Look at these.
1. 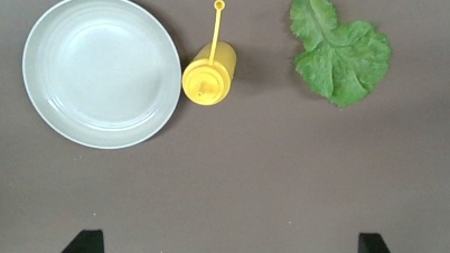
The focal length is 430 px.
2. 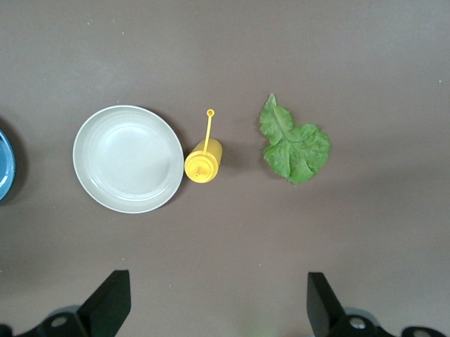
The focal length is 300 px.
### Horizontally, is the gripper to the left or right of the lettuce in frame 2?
left

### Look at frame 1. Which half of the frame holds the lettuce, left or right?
right

